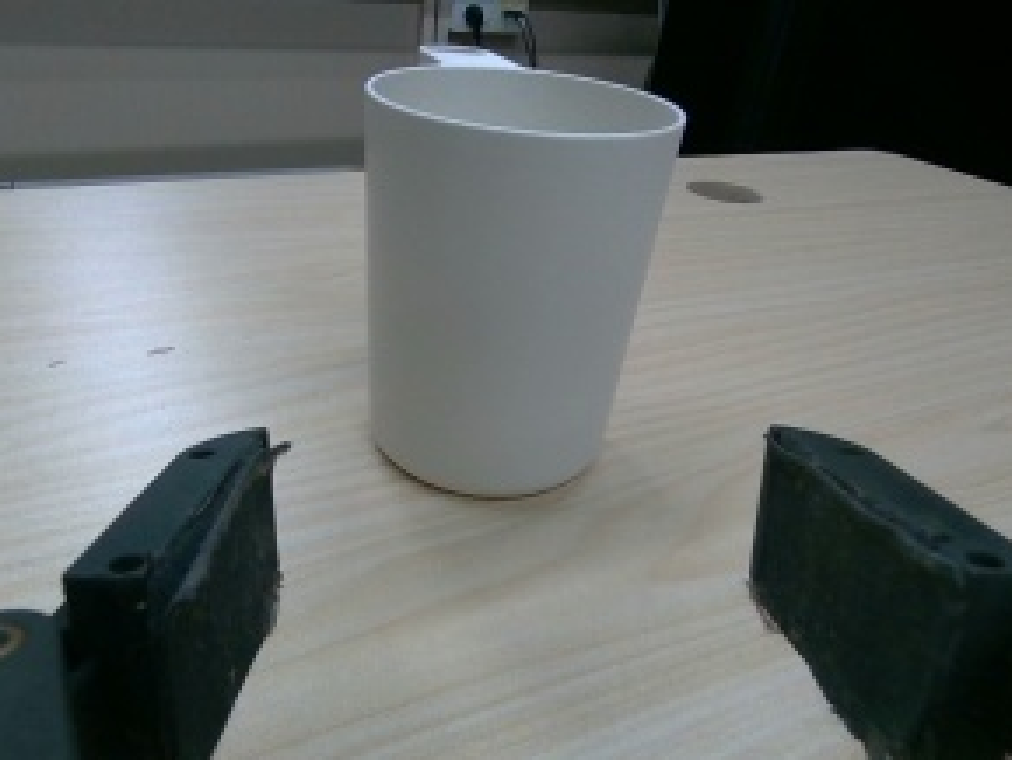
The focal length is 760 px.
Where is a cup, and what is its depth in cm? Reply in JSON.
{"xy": [516, 267], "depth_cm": 16.5}
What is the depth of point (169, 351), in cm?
26.2
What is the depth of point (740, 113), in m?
1.402
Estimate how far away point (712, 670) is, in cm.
16.4
